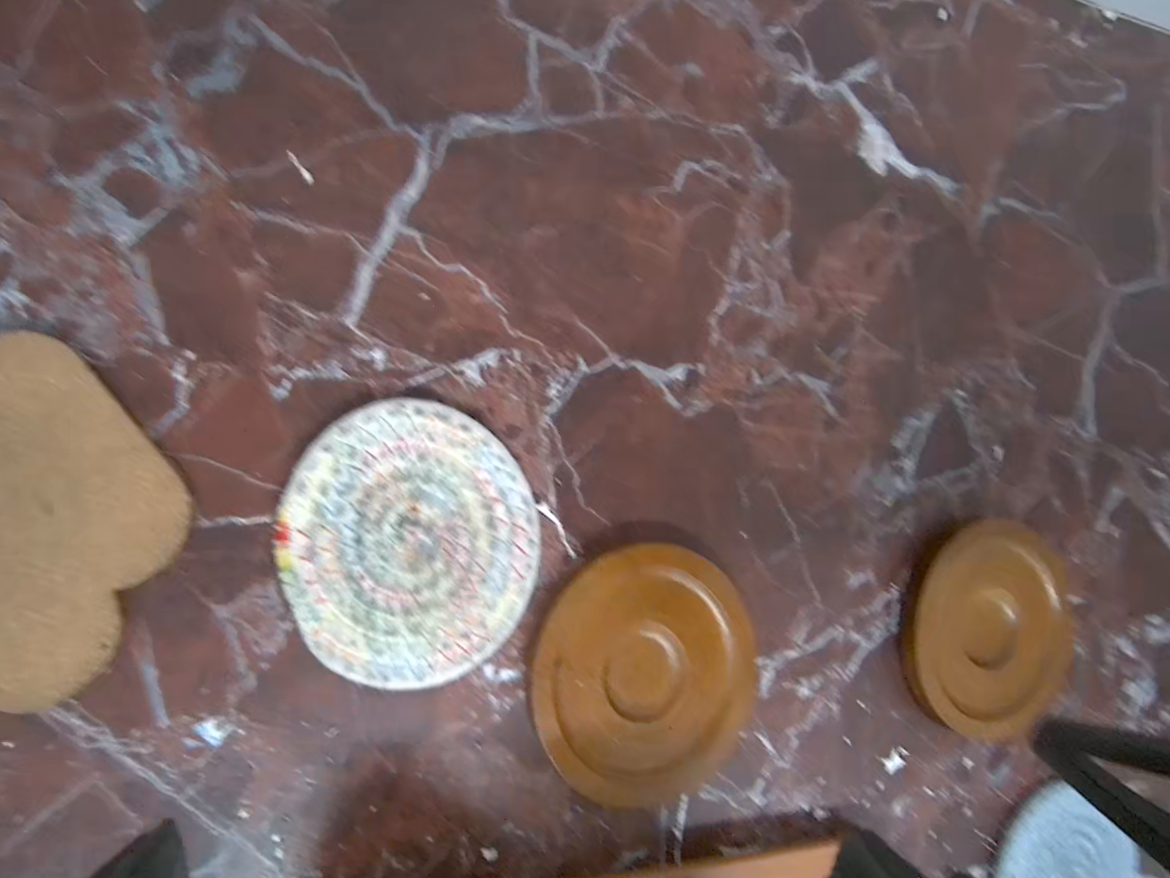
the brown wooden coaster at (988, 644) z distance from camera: 0.358m.
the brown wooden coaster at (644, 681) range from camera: 0.299m.
